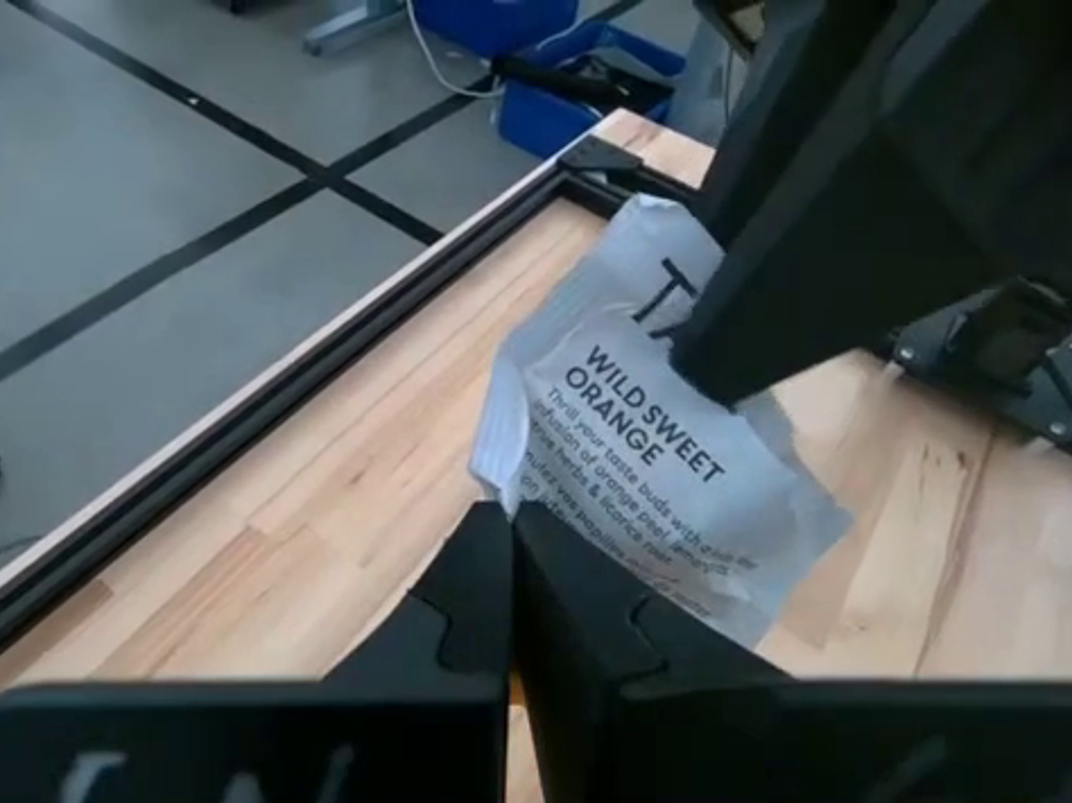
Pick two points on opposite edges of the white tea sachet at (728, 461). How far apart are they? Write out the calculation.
True size ≈ 5.7 cm
Edges: (534, 313), (834, 543)
Size in the image = √((834 - 534)² + (543 - 313)²) = 378 px
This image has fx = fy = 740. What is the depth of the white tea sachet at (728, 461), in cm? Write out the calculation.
Distance from the camera = focal length · true size / size in the image = 740 · 5.7 / 378 = 11.2 cm
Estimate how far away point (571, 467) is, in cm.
11.0
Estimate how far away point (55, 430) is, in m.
1.455
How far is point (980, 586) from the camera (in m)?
0.447
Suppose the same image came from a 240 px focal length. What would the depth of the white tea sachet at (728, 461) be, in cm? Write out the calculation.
Distance from the camera = focal length · true size / size in the image = 240 · 5.7 / 378 = 3.6 cm
